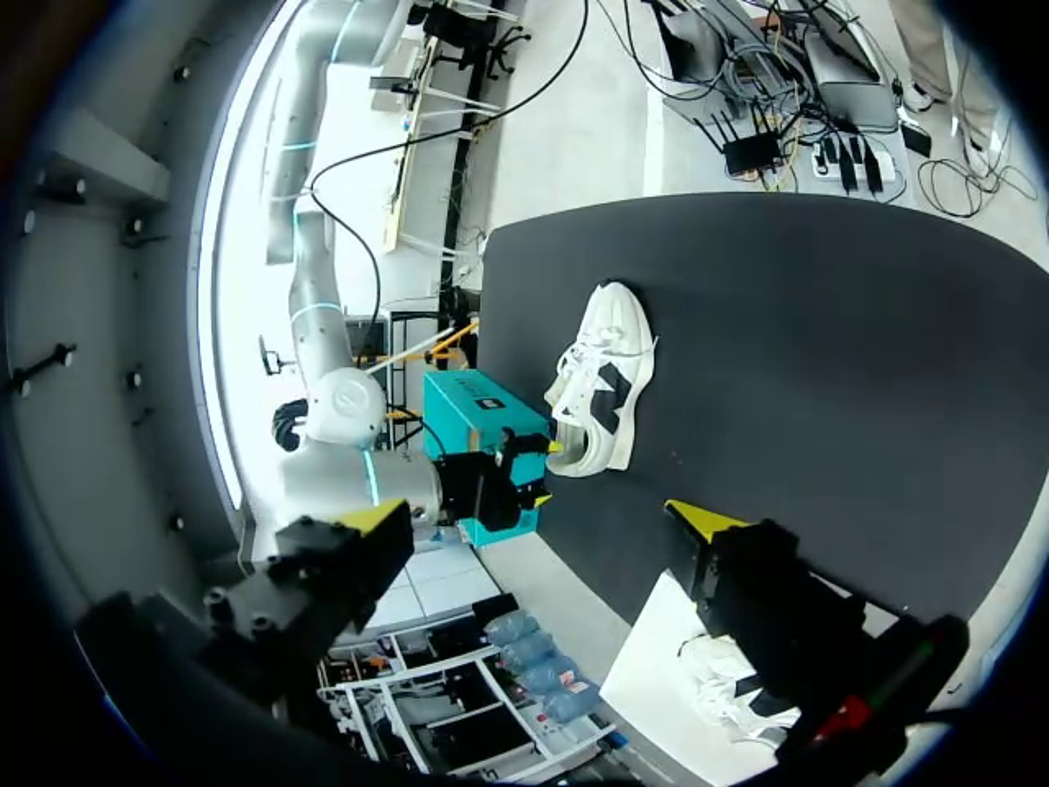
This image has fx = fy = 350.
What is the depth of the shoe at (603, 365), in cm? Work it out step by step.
Actual size ≈ 27.8 cm
Edges: (574, 476), (625, 285)
Apparent size = √((625 - 574)² + (476 - 285)²) = 198 px
Distance = focal length × actual size / apparent size = 350 × 27.8 / 198 = 49.1 cm
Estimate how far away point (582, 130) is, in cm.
159.4
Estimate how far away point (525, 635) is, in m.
2.207
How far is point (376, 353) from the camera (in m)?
2.726
